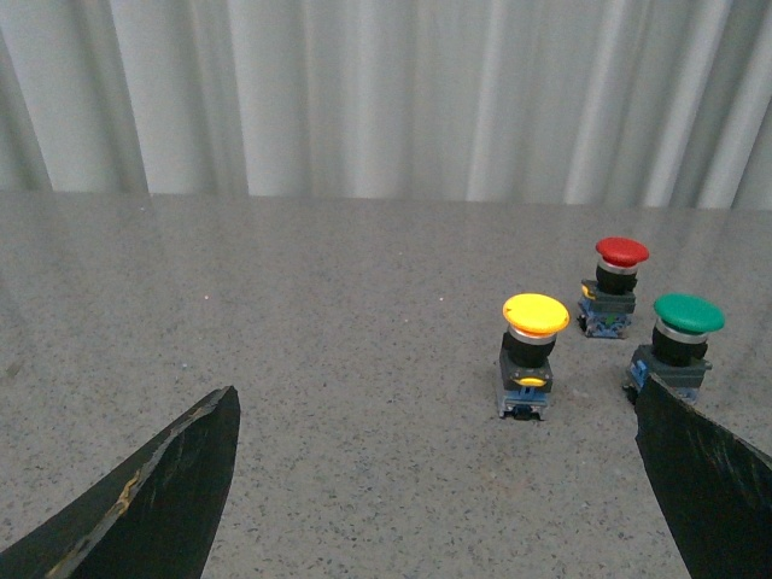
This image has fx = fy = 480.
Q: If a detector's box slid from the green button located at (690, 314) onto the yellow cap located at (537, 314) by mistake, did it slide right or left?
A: left
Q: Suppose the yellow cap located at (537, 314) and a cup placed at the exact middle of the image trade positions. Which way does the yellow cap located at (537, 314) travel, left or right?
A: left
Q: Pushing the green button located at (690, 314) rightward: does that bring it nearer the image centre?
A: no
